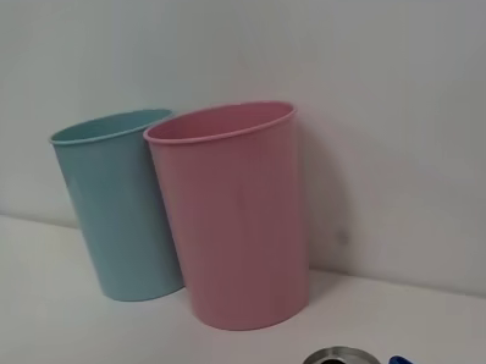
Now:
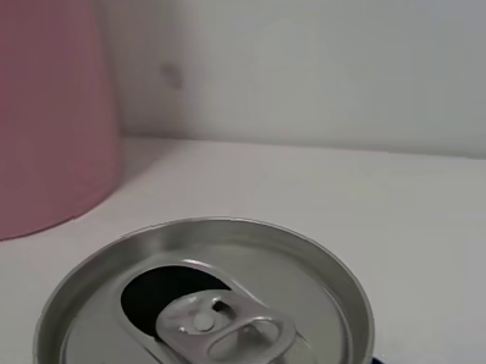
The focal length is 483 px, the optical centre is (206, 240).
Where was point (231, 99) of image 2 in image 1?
[378, 254]
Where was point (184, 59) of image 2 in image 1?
[350, 229]
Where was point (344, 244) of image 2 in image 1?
[435, 355]
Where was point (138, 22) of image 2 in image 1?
[324, 208]
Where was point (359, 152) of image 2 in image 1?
[463, 294]
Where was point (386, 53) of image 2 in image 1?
[477, 238]
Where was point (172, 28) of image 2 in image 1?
[344, 213]
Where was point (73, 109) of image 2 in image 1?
[287, 265]
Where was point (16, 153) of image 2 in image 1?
[257, 287]
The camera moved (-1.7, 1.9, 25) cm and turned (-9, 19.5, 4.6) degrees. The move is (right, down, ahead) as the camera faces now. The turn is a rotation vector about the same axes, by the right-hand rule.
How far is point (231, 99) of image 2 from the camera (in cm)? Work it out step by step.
Match in image 1: (378, 254)
Lens distortion: small
Without the rotation = (378, 254) rotated by (9, -19.5, -4.6) degrees = (205, 172)
Disparity in y = 172 − 99 = 73 px
Pixels from centre = 172 − 240 = -68 px
Depth = (focal length × move down − pixels from centre × move ahead) / disparity = (483 × 1.9 − (-68) × 25) / 73 = (917.7 − (-1700)) / 73 = 2617.7 / 73 = 35.9 cm
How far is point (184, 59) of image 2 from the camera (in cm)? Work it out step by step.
Match in image 1: (350, 229)
Lens distortion: small
Without the rotation = (350, 229) rotated by (9, -19.5, -4.6) degrees = (178, 149)
Disparity in y = 149 − 59 = 90 px
Pixels from centre = 149 − 240 = -91 px
Depth = (focal length × move down − pixels from centre × move ahead) / disparity = (483 × 1.9 − (-91) × 25) / 90 = (917.7 − (-2275)) / 90 = 3192.7 / 90 = 35.5 cm
